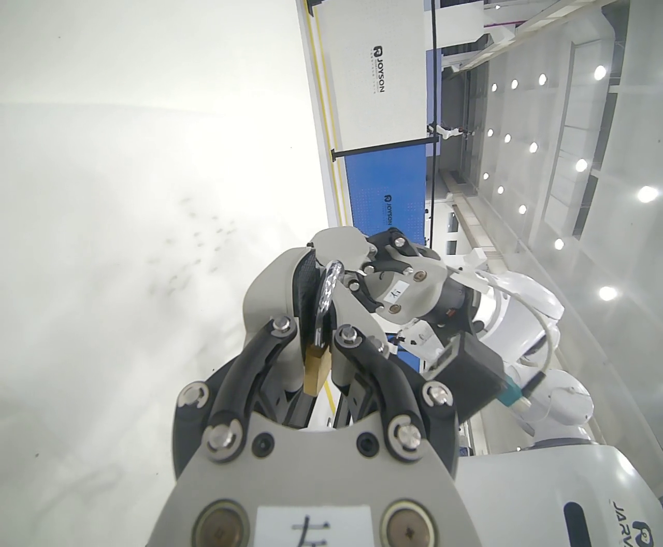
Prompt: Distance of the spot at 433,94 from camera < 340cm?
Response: yes

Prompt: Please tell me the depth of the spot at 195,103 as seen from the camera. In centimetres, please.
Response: 21.7cm

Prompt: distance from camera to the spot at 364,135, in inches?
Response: 105.5in

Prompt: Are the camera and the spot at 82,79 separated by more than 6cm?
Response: yes

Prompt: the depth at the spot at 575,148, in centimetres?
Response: 581.1cm

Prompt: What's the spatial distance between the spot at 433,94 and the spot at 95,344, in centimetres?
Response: 315.7cm

